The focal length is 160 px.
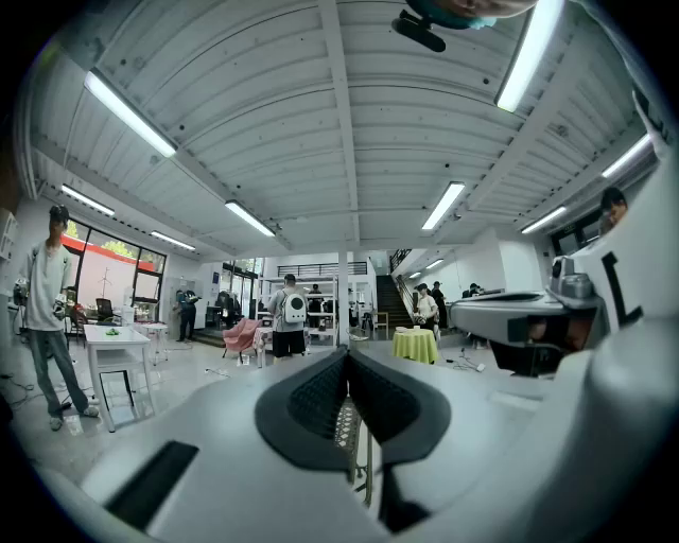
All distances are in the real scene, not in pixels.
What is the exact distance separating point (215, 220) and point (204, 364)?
2.855 m

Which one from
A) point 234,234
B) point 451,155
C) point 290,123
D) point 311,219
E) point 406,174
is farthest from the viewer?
point 234,234

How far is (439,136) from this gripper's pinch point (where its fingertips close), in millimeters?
2196

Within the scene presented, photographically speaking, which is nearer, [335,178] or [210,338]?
[335,178]

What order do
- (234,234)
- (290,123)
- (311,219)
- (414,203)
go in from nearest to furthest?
1. (290,123)
2. (414,203)
3. (311,219)
4. (234,234)

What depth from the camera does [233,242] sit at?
12.590 ft

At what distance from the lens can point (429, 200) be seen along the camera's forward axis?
2.441m

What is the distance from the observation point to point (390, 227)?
3.418 metres

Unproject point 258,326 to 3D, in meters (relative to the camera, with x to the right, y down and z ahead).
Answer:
(-1.811, 1.258, 3.175)

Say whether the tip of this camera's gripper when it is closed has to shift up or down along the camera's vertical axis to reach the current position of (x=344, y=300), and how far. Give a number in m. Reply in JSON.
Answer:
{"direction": "down", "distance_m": 0.704}

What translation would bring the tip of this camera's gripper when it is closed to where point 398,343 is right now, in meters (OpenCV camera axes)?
(0.849, 1.055, 2.075)

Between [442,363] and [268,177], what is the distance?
4.117 m

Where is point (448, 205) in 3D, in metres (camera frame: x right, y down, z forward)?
(1.529, -0.911, 1.942)

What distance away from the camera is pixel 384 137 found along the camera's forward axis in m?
1.404

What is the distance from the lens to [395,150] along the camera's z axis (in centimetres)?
155.3

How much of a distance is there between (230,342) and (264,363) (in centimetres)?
110.2

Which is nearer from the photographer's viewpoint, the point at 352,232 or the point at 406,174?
the point at 406,174

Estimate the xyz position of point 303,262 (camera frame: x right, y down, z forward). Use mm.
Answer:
(-1149, -203, 4896)

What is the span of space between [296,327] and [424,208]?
2.977 metres

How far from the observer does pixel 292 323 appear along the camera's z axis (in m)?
2.187

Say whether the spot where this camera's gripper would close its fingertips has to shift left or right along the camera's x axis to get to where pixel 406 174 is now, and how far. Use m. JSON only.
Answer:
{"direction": "right", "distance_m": 0.895}

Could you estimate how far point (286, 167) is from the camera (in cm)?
179.5

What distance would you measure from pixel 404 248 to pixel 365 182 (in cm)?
226.6

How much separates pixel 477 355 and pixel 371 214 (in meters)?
3.429

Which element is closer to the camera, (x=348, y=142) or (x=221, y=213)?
(x=348, y=142)

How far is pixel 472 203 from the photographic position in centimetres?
210.7

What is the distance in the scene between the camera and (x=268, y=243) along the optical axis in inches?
160.59
